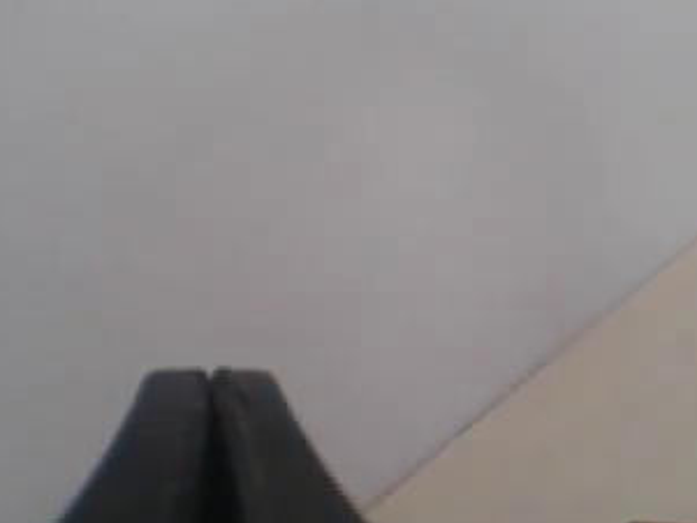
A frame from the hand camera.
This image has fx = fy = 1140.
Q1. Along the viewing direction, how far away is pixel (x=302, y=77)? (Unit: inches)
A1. 29.4 in

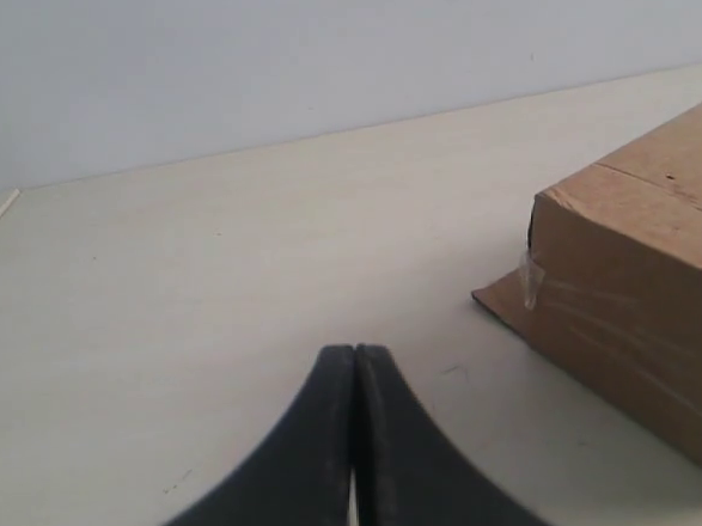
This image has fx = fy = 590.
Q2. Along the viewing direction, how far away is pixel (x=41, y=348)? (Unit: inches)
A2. 17.5 in

